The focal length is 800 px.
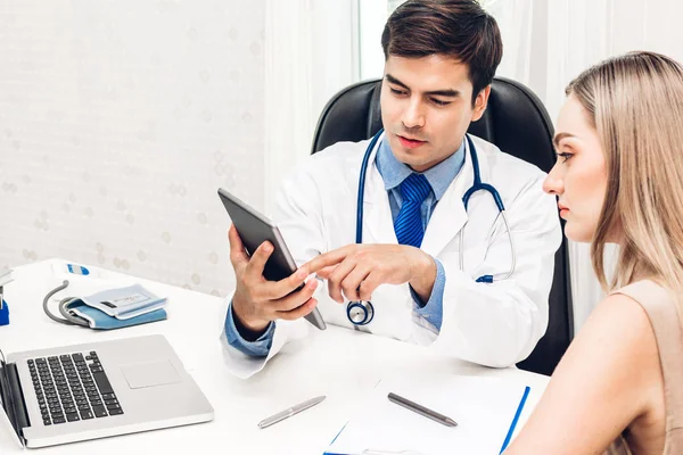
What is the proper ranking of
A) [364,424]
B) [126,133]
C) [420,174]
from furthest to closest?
[126,133] → [420,174] → [364,424]

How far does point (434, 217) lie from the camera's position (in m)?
1.59

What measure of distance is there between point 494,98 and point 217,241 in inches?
52.3

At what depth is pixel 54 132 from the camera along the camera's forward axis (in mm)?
2992

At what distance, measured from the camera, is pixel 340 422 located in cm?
114

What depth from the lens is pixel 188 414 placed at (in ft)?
3.78

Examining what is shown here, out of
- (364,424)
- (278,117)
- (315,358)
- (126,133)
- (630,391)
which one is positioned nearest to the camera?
(630,391)

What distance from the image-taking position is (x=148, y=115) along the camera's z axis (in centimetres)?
272

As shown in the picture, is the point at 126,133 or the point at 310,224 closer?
the point at 310,224

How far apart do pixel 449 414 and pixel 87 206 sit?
218 centimetres

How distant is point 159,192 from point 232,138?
1.30 ft

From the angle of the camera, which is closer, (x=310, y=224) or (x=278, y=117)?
(x=310, y=224)

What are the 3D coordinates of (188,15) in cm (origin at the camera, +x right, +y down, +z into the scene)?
(-48, -67, 253)

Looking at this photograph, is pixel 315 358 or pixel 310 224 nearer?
pixel 315 358

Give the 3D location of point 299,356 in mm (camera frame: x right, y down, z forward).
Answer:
(-71, 222, 1380)

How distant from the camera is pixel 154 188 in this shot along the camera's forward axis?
2.79 metres

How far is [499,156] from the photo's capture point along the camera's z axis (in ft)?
5.34

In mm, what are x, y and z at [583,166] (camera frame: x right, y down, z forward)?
(299, -75, 995)

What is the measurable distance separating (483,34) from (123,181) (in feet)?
5.56

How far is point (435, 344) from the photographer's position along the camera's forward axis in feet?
4.38

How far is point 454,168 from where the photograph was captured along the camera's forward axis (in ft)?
5.33

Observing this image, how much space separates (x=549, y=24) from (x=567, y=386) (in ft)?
4.03

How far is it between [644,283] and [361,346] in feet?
2.07
